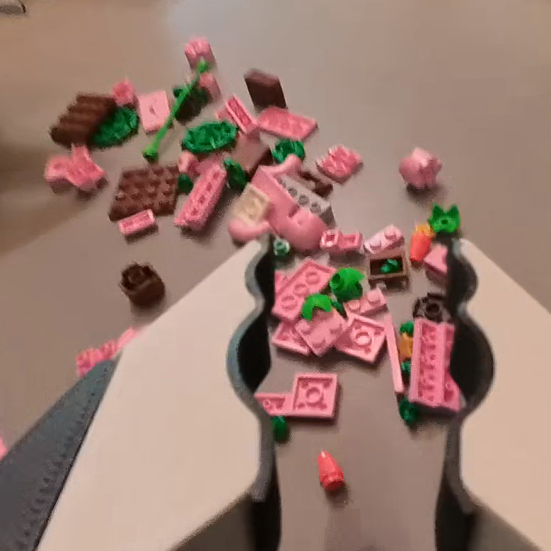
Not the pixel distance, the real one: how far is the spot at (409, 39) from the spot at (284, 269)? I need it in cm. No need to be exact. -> 17
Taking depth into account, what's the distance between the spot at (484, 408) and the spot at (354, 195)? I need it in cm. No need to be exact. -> 19
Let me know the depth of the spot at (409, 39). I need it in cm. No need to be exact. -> 32
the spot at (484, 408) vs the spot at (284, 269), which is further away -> spot at (284, 269)
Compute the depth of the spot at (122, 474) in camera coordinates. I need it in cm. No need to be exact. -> 8
